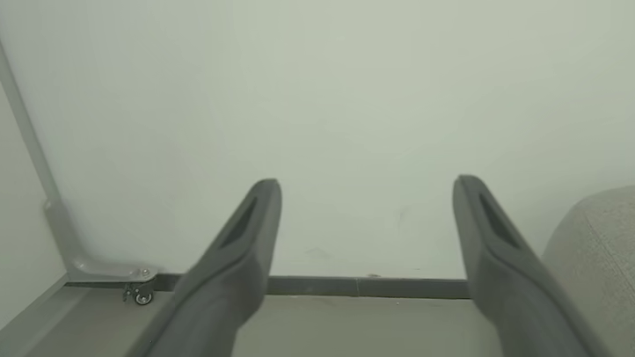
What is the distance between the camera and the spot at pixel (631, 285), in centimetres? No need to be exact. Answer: I'd say 36 cm.
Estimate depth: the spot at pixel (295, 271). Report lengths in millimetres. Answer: It's roughly 933 mm from the lens.
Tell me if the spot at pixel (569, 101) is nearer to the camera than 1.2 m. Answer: Yes.
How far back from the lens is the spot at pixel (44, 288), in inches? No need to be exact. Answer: That's 37 in.
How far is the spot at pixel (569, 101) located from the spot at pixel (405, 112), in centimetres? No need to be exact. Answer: Just about 25 cm.
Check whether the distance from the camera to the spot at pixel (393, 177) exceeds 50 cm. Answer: Yes.
